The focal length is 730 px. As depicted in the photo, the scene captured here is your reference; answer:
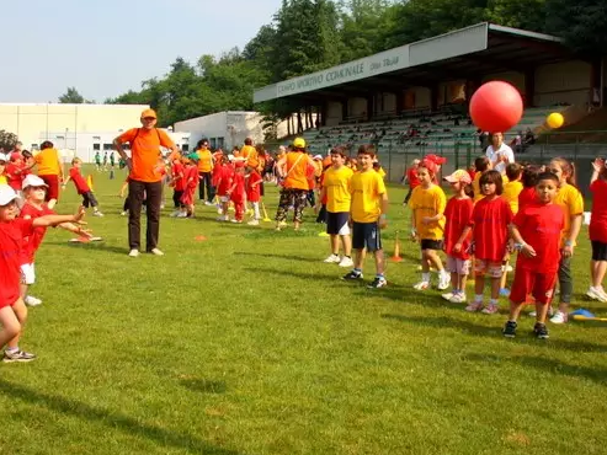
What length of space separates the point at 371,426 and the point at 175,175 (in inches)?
641

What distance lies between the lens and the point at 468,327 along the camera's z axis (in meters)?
7.83

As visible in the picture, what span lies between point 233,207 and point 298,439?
14967 millimetres

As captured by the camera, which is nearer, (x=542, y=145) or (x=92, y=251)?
(x=92, y=251)

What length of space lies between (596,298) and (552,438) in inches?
207

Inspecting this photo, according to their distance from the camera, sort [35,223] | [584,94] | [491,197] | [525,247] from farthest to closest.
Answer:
[584,94] → [491,197] → [525,247] → [35,223]

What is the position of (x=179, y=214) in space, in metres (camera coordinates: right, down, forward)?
(-3.33, -0.35, 19.37)

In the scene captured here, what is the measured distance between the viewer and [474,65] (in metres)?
44.6

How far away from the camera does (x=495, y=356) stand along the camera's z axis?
6732 mm

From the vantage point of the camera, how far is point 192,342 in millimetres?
6797

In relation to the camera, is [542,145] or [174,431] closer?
[174,431]

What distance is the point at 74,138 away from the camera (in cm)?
7727

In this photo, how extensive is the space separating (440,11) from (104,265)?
174 feet

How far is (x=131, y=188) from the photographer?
39.1 feet

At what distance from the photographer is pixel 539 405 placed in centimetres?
546

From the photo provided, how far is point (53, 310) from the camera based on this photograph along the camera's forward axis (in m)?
7.94

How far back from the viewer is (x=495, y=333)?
7577mm

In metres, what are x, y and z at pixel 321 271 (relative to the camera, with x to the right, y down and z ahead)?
(0.27, 0.65, 10.96)

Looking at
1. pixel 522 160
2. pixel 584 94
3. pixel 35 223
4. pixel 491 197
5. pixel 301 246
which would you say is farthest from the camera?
pixel 584 94

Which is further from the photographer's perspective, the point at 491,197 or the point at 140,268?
the point at 140,268

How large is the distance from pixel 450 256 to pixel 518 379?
3.40m

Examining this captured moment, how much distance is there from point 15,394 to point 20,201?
5.31 feet

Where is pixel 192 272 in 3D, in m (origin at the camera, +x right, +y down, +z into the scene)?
(-1.61, 0.65, 10.52)
